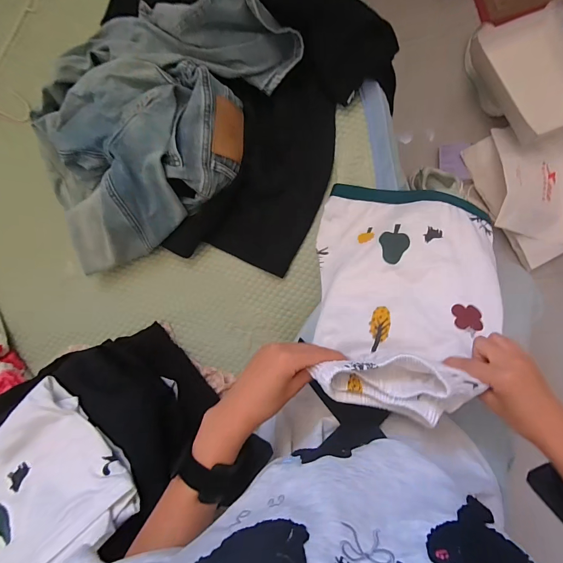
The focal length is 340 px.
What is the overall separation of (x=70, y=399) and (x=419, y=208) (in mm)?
501

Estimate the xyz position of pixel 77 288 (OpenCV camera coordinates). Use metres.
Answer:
(-0.357, 0.013, 0.654)

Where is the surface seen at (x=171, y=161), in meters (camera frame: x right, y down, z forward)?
(-0.146, -0.165, 0.484)

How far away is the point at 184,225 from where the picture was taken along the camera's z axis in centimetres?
55.2

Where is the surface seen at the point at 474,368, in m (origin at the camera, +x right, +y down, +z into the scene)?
(0.206, 0.093, 0.332)

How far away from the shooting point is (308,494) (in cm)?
24.8

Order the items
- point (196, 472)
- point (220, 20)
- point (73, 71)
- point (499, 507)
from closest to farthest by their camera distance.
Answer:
1. point (196, 472)
2. point (499, 507)
3. point (220, 20)
4. point (73, 71)

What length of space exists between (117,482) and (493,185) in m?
1.085

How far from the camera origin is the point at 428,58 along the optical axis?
4.089 ft

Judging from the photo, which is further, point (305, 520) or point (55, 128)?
point (55, 128)

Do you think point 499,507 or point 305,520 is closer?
point 305,520

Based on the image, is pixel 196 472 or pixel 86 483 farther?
pixel 86 483

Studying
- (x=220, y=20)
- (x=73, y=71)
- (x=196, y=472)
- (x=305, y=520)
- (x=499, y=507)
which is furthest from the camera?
(x=73, y=71)

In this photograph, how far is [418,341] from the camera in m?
0.396

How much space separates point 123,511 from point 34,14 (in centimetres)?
84.2

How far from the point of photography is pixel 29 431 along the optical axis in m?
0.430

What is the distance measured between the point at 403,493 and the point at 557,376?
1.379 meters

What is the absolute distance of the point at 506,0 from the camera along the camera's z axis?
3.160ft

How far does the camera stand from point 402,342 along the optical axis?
15.61 inches

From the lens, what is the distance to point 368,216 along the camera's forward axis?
1.606 feet

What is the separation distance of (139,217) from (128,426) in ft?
0.965

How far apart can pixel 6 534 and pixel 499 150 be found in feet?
3.965

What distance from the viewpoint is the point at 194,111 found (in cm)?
47.5
